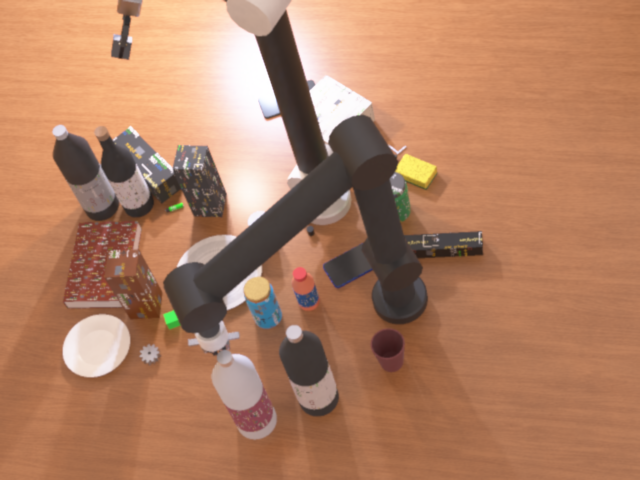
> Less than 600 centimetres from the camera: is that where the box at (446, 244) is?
Yes.
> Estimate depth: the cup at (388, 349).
About 254 centimetres.
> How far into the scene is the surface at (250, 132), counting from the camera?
About 293 centimetres.
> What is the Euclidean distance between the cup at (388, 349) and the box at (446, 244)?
About 28 centimetres.
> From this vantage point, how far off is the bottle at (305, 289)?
About 256 centimetres.
